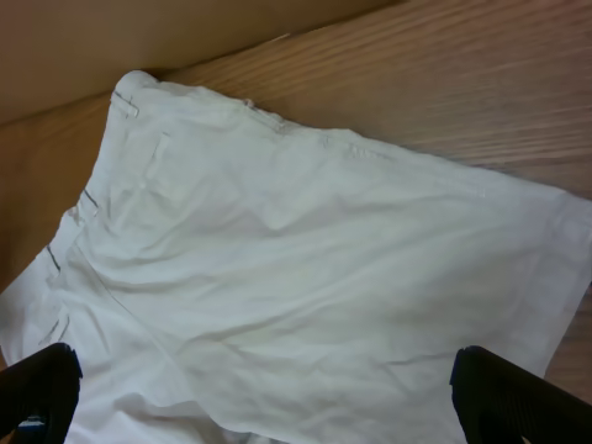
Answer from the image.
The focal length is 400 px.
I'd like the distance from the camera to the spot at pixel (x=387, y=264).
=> 374 millimetres
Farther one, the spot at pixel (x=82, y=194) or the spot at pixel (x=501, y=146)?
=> the spot at pixel (x=82, y=194)
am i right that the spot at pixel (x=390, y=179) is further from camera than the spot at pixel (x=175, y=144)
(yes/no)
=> no
